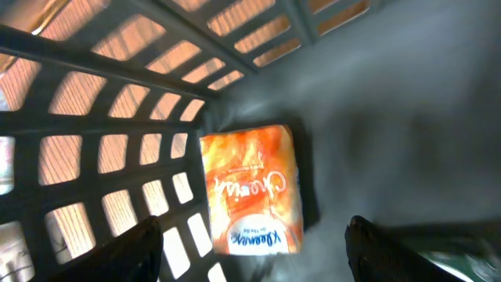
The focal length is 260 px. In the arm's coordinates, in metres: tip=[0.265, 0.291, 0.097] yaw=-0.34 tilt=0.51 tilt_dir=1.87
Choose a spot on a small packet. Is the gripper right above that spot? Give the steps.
Small packet: at (247, 156)
Spot straight below the gripper: (278, 197)
Gap right in the picture: about -0.018 m
Gap up in the picture: about 0.022 m
Picture right, in the arm's axes = (cos(yaw), sin(yaw)) = (cos(-0.34), sin(-0.34)) = (0.943, -0.333)
Picture up, in the arm's axes = (-sin(yaw), cos(yaw)) = (0.333, 0.943)
Move = gap right * picture right + gap up * picture up = -0.018 * (0.943, -0.333) + 0.022 * (0.333, 0.943) = (-0.010, 0.027) m
Goal = tip + move = (0.265, 0.291) + (-0.010, 0.027) = (0.255, 0.318) m
Length of the move = sqrt((-0.010)^2 + 0.027^2) = 0.029 m
Lined up (within 0.02 m)? 0.029 >= 0.02, so no
